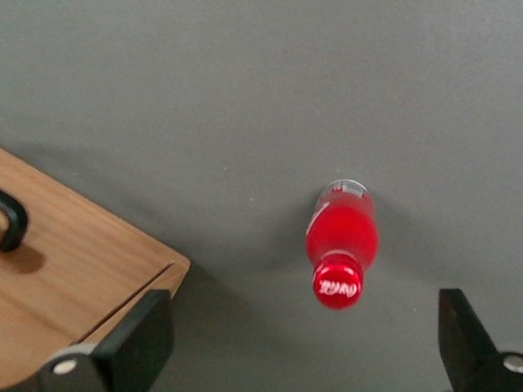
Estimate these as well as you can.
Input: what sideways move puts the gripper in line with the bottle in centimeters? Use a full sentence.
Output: Lining my fingers up with the bottle takes a sideways move of 1.8 centimetres to the right.
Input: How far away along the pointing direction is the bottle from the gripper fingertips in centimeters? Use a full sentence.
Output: For the fingertips to be even with the bottle, the arm must advance 13.0 centimetres.
